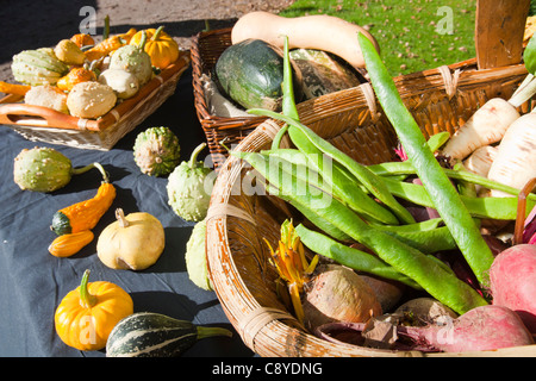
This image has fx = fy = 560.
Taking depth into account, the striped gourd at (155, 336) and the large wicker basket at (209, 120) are 29.7 cm apart.
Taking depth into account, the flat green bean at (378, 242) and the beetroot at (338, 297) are 6.6 cm apart.
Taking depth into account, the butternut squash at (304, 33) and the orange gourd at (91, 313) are 57.8 cm apart.
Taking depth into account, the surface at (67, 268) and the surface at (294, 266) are 35.0 cm apart.
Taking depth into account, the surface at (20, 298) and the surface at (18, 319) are 3.1 cm apart.
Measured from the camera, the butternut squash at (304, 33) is 95.6 cm away.
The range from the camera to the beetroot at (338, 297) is 54.1 cm.
